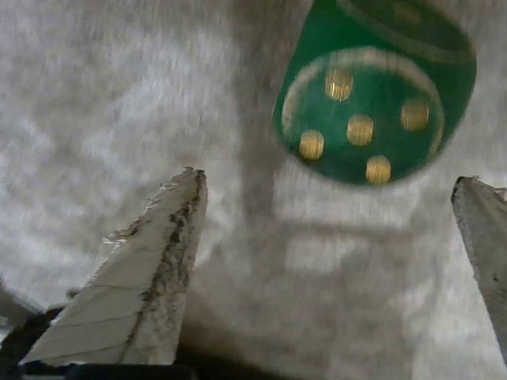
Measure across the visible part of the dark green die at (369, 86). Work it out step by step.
Physical span ~ 4.9 cm
Endpoints: (291, 58), (460, 119)
Span in pixels = sqrt((460 - 291)**2 + (119 - 58)**2) = 180 px
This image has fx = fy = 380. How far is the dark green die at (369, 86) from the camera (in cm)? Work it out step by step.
Distance from the camera = focal length * physical span / span in pixels = 380 * 4.9 / 180 = 10.3 cm
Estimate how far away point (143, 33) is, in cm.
15.1
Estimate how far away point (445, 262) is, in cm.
21.4
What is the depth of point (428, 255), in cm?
21.2
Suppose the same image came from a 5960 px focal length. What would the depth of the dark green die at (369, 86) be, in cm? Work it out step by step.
Distance from the camera = focal length * physical span / span in pixels = 5960 * 4.9 / 180 = 162.2 cm
